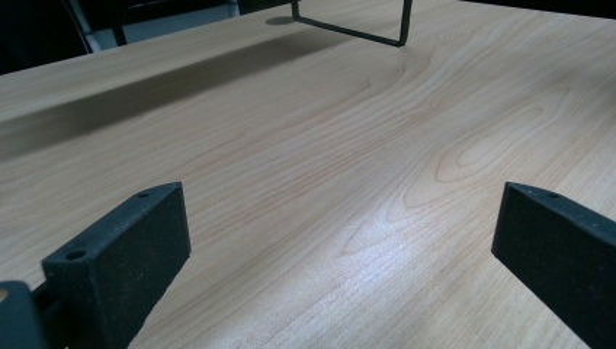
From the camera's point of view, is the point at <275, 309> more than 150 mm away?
yes

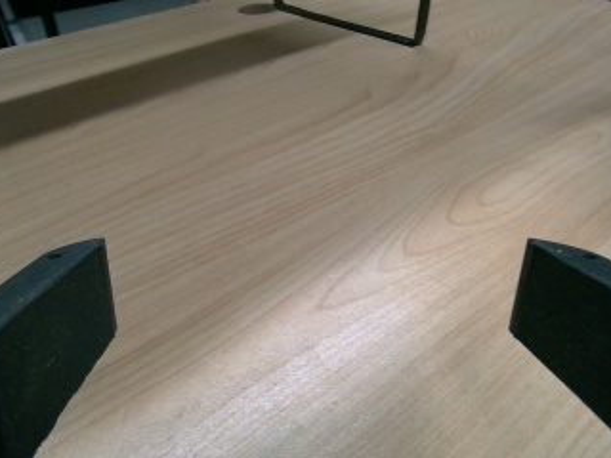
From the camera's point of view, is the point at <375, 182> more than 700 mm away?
no

